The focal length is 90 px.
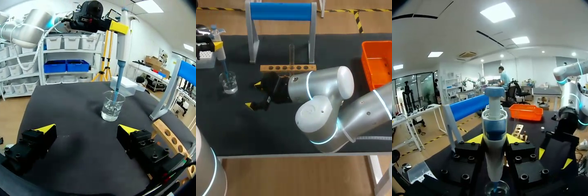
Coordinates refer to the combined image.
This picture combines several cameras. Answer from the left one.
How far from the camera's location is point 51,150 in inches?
6.12

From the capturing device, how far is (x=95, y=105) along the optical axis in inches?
13.35

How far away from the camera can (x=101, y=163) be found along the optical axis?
15.2 centimetres

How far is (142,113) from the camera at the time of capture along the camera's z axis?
1.079 ft

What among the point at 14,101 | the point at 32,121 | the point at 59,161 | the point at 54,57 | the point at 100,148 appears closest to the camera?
the point at 59,161

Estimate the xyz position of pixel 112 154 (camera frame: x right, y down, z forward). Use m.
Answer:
(0.040, 0.137, 0.177)

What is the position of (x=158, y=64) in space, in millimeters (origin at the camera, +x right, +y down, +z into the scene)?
(2553, -1322, 2738)

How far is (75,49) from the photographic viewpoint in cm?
130.1

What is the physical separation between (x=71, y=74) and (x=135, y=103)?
6.035ft

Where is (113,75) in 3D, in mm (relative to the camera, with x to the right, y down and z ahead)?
(493, -690, 2565)

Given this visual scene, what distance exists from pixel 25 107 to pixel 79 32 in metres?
1.84

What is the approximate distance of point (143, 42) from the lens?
7.649 ft

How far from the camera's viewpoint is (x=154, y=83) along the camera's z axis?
2.63 meters

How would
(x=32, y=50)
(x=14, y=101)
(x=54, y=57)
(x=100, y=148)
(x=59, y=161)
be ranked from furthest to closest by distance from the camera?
1. (x=54, y=57)
2. (x=14, y=101)
3. (x=32, y=50)
4. (x=100, y=148)
5. (x=59, y=161)

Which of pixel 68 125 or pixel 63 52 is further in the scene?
pixel 63 52

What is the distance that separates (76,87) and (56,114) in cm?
22.9

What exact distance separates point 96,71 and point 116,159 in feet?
5.62

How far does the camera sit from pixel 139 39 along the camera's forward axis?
7.283ft

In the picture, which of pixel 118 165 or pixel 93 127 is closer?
pixel 118 165

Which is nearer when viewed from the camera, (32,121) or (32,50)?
(32,121)

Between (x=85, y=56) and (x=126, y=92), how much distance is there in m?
1.90

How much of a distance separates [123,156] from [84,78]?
203.7 cm

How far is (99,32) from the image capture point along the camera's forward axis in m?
1.27
